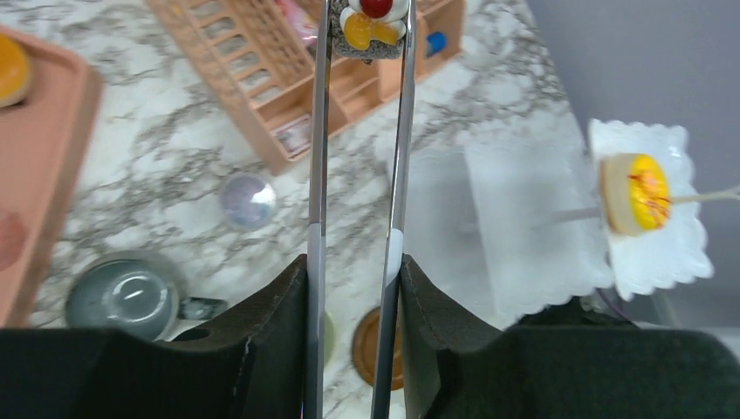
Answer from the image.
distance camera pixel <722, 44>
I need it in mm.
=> ~532 millimeters
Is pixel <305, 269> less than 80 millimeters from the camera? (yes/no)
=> no
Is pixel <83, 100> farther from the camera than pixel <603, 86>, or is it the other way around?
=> pixel <603, 86>
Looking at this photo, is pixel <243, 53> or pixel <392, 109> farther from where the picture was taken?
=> pixel <392, 109>
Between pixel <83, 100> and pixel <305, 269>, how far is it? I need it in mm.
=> ~364 millimeters
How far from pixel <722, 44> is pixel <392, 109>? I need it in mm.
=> ~477 millimeters
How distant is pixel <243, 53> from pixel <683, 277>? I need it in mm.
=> ~515 millimeters
